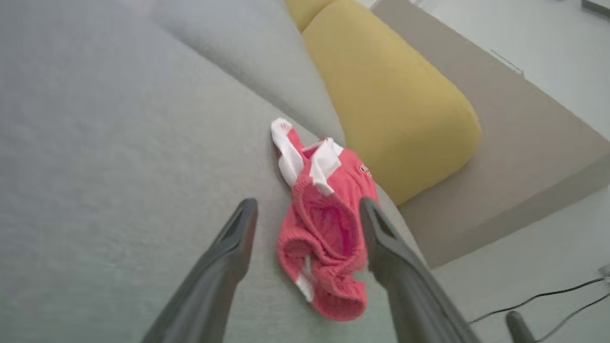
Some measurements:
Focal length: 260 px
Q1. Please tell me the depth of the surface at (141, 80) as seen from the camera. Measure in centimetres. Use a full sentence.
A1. Along the camera's viewing axis, the surface at (141, 80) is 24 cm out.

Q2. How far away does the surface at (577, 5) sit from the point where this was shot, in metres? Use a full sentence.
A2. The distance from the camera to the surface at (577, 5) is 1.02 m.

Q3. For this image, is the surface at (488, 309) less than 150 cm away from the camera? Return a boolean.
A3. True

